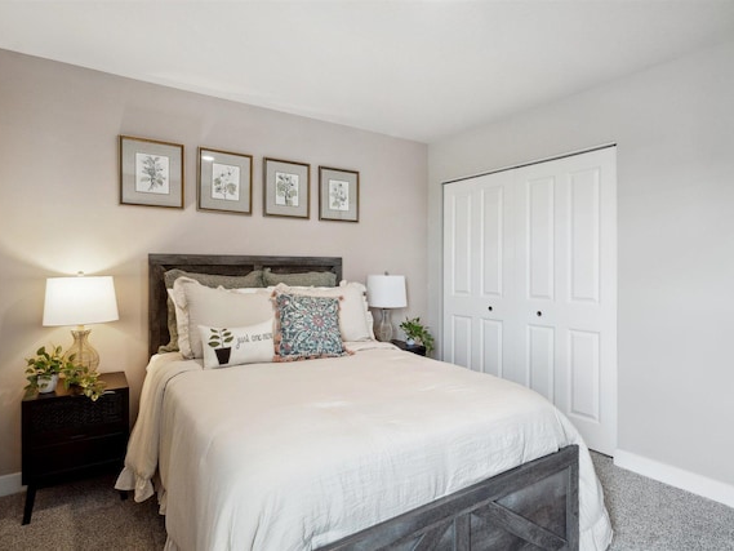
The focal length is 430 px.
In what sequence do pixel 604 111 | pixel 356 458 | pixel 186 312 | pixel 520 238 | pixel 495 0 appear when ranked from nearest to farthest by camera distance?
pixel 356 458 < pixel 495 0 < pixel 186 312 < pixel 604 111 < pixel 520 238

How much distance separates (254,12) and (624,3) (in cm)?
176

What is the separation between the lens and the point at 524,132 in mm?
3421

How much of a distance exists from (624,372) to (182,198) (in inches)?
125

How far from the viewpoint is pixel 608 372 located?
9.66 feet

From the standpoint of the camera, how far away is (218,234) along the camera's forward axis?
3081 mm

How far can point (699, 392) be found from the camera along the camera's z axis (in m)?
2.50

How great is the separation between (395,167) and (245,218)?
1562mm

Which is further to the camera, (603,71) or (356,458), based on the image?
(603,71)

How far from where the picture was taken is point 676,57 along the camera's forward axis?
259cm

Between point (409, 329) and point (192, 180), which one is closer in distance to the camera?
point (192, 180)

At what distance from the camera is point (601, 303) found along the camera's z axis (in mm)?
2969

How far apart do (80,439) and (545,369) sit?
121 inches

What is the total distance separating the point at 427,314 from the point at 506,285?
92 cm

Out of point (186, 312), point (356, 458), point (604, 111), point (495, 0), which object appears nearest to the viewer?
point (356, 458)

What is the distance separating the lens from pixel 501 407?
5.58ft

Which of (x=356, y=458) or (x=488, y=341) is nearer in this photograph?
(x=356, y=458)

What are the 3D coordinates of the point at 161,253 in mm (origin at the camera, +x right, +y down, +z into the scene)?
(-1386, -148, 2837)

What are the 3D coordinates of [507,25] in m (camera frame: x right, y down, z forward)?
(0.72, -1.28, 2.21)

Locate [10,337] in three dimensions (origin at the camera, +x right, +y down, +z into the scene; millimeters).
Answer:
(-2035, 354, 2370)

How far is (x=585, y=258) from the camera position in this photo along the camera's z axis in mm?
3058

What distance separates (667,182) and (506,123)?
52.4 inches

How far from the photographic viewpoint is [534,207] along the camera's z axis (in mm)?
3363
